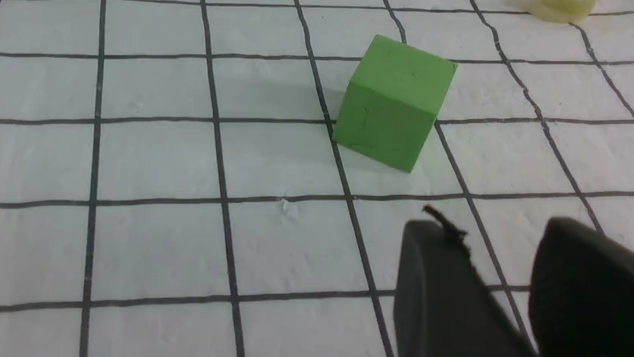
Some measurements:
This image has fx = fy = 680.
How wide should I open the fingers to get around the green cube at (400, 82)? Answer: 35mm
Find the depth of the green cube at (400, 82). Answer: 268mm
